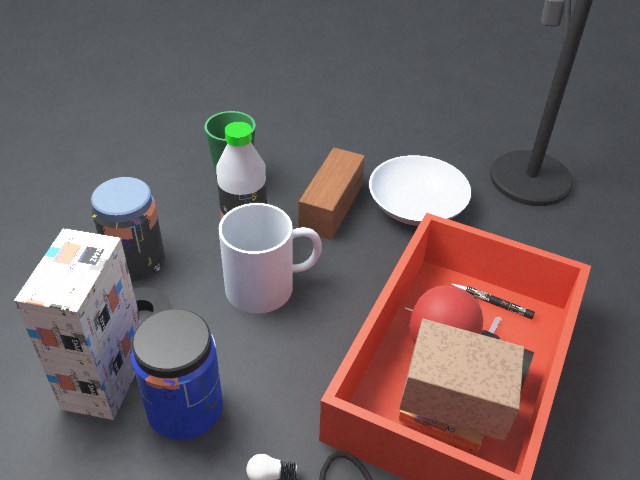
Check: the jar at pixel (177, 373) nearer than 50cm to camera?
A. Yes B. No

B

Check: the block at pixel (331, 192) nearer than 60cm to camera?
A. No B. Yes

A

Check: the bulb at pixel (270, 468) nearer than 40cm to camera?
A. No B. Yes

A

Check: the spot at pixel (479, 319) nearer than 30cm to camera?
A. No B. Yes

A

